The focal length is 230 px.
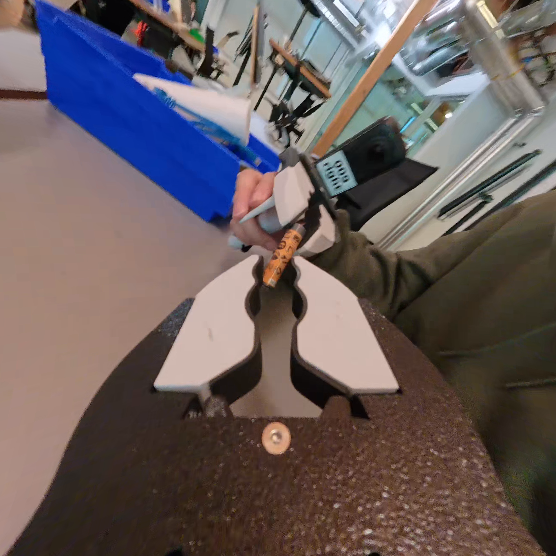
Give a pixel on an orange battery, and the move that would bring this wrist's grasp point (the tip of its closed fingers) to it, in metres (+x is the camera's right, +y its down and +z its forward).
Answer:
(279,259), offset (0.001, 0.000, -0.012)

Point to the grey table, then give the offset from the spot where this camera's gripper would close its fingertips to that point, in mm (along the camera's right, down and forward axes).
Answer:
(75, 240), offset (-173, -21, 57)

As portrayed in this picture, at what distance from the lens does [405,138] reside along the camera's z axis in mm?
4164

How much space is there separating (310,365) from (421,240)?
4.192 metres

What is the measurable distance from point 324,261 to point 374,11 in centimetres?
615.8

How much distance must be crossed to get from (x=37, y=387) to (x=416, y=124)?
220.27 inches

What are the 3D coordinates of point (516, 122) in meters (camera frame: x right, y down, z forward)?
(3.063, -2.002, 3.000)

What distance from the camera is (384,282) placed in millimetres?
373

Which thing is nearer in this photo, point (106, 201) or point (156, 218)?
point (106, 201)

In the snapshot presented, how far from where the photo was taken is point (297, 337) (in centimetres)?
7.7

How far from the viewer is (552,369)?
0.695 ft

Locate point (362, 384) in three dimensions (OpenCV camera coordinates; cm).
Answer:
(2.3, 2.9, 6.4)

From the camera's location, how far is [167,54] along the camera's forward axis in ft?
10.522

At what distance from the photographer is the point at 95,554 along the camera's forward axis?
3.6 cm

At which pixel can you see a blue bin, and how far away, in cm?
[135, 120], 28.8 cm

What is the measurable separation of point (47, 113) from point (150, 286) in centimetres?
29.3

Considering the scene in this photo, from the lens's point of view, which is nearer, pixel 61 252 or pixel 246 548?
pixel 246 548

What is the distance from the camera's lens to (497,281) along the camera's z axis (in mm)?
276

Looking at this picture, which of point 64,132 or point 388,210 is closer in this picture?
point 64,132

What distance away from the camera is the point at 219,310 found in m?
0.088
